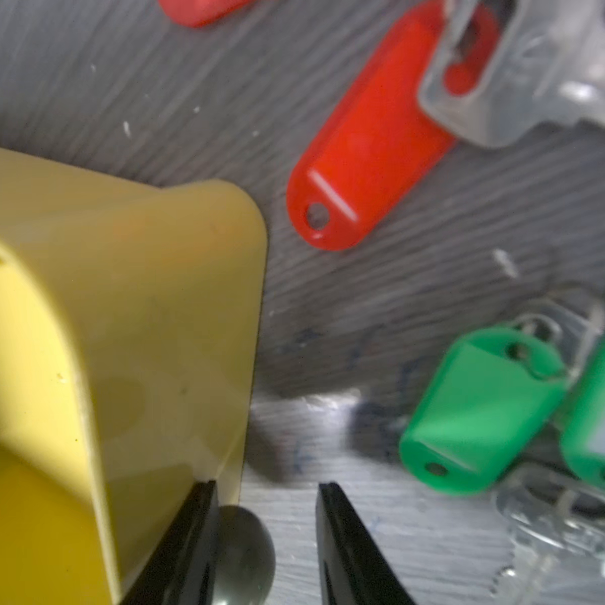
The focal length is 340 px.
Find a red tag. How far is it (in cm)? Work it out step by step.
Location: (379, 143)
Endpoints: (342, 98), (434, 164)
Size in pixels = sqrt((434 - 342)^2 + (164 - 98)^2) = 113 px
True size: about 2.2 cm
Depth = focal length * true size / size in pixels = 340 * 2.2 / 113 = 6.6 cm
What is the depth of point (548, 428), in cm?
7.3
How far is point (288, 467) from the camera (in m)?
0.12
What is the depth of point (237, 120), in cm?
8.2
